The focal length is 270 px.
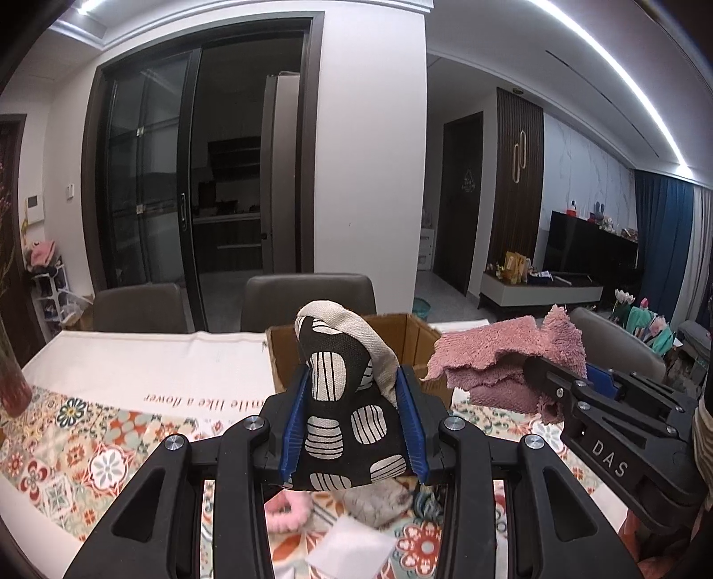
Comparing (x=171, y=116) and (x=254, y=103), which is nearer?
(x=171, y=116)

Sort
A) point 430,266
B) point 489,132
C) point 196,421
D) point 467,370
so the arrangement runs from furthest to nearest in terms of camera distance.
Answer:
point 430,266 → point 489,132 → point 196,421 → point 467,370

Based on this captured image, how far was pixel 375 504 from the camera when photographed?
10.02 inches

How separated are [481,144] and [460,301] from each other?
5.710 feet

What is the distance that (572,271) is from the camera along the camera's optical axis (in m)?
2.52

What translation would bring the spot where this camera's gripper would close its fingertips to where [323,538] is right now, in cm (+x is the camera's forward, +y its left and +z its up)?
(9.7, 3.4, -23.6)

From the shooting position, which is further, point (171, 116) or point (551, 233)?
point (551, 233)

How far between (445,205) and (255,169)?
2543 mm

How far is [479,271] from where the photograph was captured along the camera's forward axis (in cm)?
264.1

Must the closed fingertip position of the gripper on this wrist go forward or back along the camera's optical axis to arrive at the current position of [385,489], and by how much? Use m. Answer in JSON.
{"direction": "forward", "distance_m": 0.156}

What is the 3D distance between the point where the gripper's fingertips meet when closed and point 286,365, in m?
0.30

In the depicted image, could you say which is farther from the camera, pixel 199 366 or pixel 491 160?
pixel 491 160

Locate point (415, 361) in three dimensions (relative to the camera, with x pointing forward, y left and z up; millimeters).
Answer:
(446, -104, -98)

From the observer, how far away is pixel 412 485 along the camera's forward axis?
11.80 inches

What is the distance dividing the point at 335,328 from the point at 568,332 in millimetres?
147

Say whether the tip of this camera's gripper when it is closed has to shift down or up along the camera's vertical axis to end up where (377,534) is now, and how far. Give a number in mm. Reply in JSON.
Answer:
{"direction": "down", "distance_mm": 232}

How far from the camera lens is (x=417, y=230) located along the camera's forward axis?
1475 mm

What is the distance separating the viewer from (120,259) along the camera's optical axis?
1.32m

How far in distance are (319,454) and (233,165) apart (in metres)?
3.69

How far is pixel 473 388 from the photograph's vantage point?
6.15 inches

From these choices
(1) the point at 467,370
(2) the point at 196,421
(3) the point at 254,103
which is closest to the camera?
(1) the point at 467,370

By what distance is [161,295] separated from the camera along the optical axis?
0.64m

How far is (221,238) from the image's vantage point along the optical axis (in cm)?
307.4

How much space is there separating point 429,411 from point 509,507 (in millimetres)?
44

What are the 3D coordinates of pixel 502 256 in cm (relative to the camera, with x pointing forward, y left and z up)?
(245.1, -150.3, 46.7)

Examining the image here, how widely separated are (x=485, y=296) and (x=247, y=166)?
3.21 metres

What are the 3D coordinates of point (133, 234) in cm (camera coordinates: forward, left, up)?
(127.8, 139.4, 43.0)
